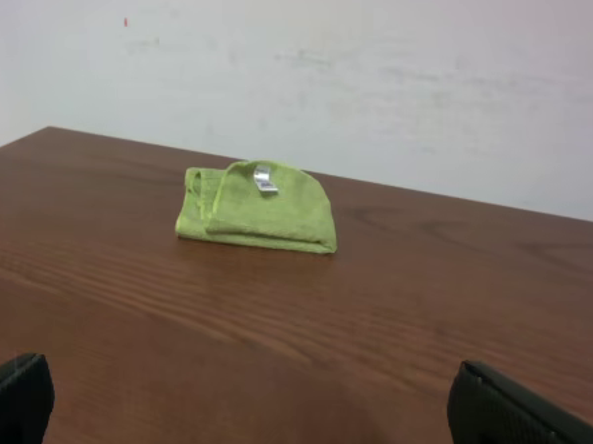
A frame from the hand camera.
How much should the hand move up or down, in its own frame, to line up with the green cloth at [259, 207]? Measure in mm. Down 118mm
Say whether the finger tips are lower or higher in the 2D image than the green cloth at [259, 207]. Lower
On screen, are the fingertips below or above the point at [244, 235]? Below
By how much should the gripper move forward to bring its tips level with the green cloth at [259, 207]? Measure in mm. 359mm
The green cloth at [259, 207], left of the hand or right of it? Right
